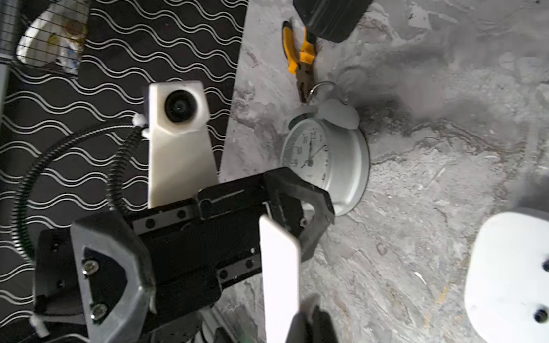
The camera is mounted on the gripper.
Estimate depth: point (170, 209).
About 254 mm.
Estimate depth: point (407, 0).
About 342 mm.
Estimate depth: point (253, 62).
About 664 mm.
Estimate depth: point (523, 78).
About 238 mm.
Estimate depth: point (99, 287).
About 212 mm.
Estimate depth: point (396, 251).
About 335 mm.
